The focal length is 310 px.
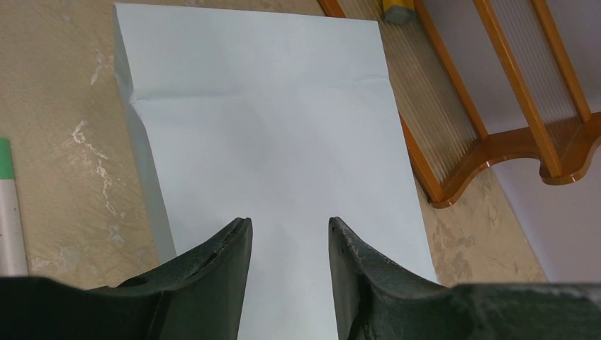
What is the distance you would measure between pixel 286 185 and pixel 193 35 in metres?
0.114

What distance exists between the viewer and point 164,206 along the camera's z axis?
17.3cm

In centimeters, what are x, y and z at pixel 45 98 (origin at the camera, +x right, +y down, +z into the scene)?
(-20.0, -5.8, 23.3)

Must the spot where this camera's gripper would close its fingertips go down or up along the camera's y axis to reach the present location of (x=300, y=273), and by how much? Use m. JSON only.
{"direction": "down", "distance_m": 0.047}

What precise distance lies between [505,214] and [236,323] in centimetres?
61.6

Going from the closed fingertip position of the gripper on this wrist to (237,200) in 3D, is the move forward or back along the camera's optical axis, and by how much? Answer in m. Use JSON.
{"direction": "forward", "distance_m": 0.049}

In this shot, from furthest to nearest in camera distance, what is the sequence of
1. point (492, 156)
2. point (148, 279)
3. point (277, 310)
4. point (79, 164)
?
1. point (492, 156)
2. point (79, 164)
3. point (277, 310)
4. point (148, 279)

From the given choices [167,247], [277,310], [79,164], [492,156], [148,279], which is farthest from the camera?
[492,156]

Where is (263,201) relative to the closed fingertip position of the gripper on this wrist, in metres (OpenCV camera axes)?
(-0.021, -0.005, 0.058)

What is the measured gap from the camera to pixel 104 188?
0.248 m

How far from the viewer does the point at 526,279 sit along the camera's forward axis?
0.599 meters

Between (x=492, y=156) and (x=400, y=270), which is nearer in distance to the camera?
(x=400, y=270)

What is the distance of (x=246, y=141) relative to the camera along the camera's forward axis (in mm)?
205

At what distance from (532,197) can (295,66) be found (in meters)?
0.572

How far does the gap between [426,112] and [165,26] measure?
39.5 cm

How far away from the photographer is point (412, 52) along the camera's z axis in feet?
1.518

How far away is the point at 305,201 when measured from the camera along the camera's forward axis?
22.3 centimetres

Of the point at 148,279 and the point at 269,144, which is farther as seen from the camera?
the point at 269,144

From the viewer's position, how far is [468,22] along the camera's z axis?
44.5 cm

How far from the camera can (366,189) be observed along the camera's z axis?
0.251 m

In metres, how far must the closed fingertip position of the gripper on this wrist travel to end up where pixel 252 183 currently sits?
0.064

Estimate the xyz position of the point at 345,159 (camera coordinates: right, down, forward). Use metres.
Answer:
(0.033, -0.011, 0.245)

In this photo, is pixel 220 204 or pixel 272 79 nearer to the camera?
pixel 220 204

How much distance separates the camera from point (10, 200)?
0.699 feet

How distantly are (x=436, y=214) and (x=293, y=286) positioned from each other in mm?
334

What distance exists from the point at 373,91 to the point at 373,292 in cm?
23.0

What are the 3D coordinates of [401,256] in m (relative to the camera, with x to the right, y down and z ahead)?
(0.083, 0.071, 0.260)
